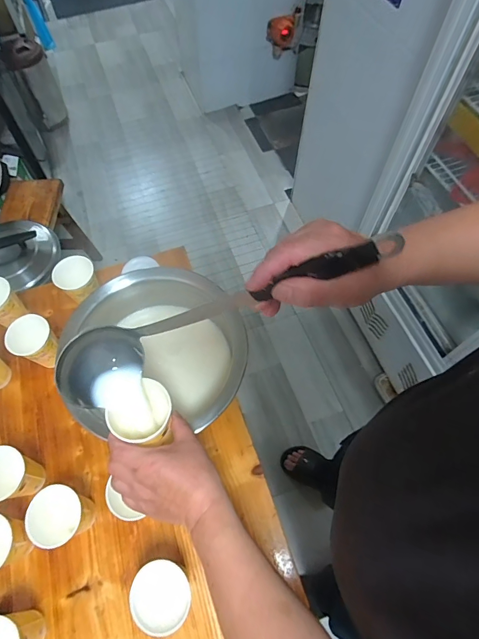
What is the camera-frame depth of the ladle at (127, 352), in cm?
35.2
